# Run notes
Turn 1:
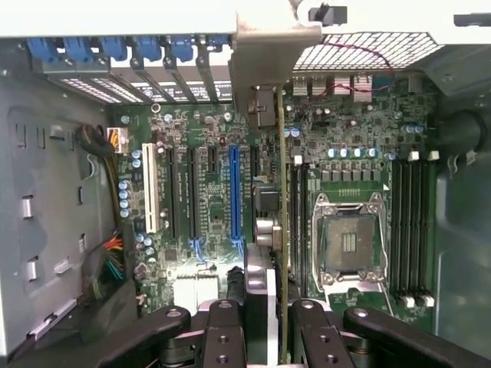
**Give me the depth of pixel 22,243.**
~17.4 cm

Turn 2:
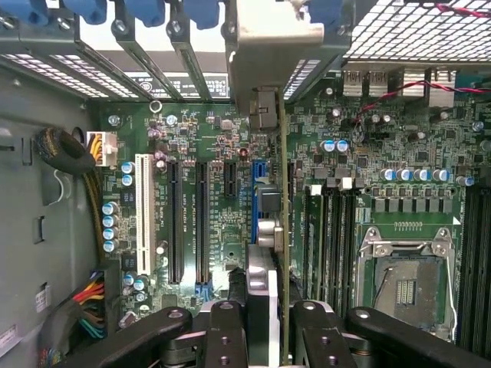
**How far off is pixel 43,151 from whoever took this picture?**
~15.6 cm

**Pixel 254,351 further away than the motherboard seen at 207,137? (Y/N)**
N

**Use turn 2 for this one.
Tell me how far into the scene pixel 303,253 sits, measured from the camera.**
~22.8 cm

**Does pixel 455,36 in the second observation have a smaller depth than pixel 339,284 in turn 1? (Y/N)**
Y

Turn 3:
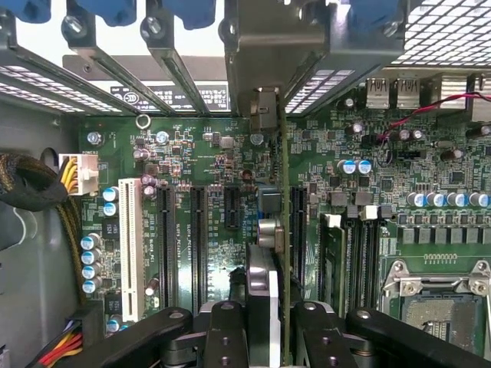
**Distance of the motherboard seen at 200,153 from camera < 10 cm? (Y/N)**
N

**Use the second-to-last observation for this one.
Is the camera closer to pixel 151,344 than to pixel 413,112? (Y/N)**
Y

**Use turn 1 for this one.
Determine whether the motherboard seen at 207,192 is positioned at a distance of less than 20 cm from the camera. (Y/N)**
N

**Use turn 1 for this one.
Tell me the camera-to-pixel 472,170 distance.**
~26.3 cm

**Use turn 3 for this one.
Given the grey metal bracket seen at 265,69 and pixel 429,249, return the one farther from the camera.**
Pixel 429,249

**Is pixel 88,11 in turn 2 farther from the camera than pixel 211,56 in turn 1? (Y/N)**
N

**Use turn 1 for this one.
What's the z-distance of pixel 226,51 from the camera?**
~18.7 cm

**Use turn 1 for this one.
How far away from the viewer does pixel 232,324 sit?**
~9.1 cm

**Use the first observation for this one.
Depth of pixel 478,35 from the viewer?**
~16.5 cm

